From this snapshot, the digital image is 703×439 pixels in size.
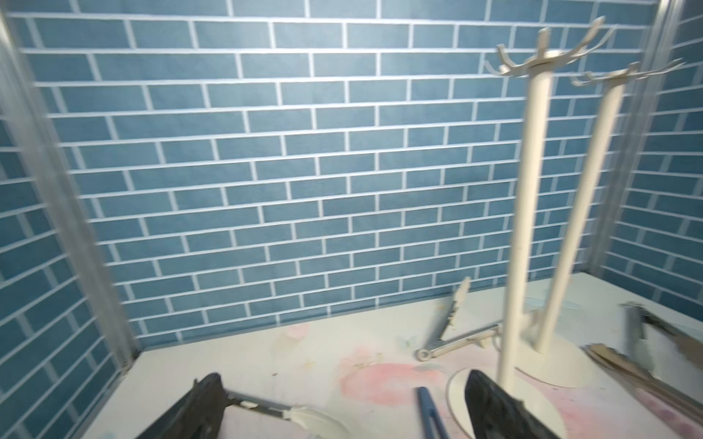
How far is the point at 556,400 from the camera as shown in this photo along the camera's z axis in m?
0.36

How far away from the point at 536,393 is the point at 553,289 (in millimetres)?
152

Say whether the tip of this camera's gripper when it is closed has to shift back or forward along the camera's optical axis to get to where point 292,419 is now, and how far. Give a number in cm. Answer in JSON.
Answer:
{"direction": "forward", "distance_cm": 26.3}

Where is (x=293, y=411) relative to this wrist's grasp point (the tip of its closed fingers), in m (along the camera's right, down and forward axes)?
(-0.075, 0.196, 0.272)

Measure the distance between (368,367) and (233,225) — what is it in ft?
1.22

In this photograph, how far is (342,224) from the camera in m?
0.55

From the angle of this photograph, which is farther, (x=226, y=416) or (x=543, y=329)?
(x=543, y=329)

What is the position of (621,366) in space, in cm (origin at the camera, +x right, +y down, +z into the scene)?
(45.2, 19.8, 39.6)

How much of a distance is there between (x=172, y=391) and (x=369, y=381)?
335 millimetres

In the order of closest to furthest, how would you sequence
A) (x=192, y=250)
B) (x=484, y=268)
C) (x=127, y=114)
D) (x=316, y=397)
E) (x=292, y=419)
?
(x=292, y=419)
(x=316, y=397)
(x=127, y=114)
(x=192, y=250)
(x=484, y=268)

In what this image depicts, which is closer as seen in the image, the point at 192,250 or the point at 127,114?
the point at 127,114

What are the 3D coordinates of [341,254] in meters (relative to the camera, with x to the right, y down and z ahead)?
(-0.006, 0.042, 0.573)

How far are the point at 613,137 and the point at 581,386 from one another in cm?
59.0

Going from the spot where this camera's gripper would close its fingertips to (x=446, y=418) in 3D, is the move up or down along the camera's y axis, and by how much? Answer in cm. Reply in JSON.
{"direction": "down", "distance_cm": 19.3}

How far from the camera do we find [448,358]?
44.2cm

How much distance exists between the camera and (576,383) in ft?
1.26

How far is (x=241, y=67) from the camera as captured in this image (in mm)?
431

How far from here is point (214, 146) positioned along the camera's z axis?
1.518ft

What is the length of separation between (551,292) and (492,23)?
48.2cm

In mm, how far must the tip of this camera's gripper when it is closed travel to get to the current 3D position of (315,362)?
394

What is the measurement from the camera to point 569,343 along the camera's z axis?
0.46 meters

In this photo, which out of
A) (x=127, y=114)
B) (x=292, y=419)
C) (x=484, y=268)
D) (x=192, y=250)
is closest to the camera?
(x=292, y=419)

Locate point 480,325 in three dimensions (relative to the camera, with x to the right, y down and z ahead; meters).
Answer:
(0.286, 0.177, 0.514)

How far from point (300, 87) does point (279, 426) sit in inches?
20.54

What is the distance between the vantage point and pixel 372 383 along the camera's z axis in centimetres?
40.5

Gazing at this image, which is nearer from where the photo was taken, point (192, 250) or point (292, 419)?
point (292, 419)

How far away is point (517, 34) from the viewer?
49.2cm
